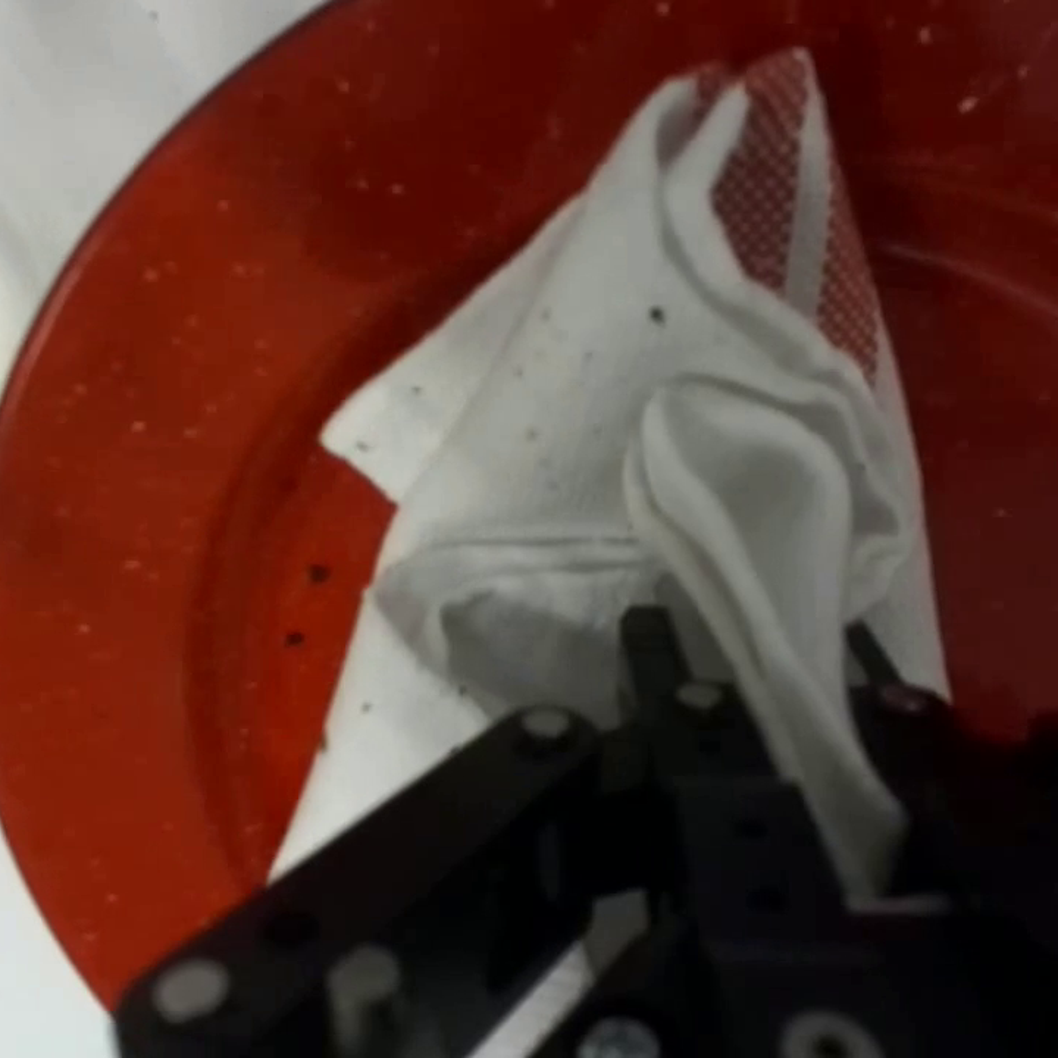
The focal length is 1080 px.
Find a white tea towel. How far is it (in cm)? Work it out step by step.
Pixel: (634, 431)
Edge pixels: (329, 448), (918, 475)
Apparent size = √((918 - 329)² + (475 - 448)²) = 590 px
Physical size ≈ 9.1 cm
Distance from the camera = focal length × physical size / apparent size = 1080 × 9.1 / 590 = 16.7 cm
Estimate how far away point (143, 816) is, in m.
0.201
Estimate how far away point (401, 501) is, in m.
0.166
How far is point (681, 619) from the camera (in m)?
0.153
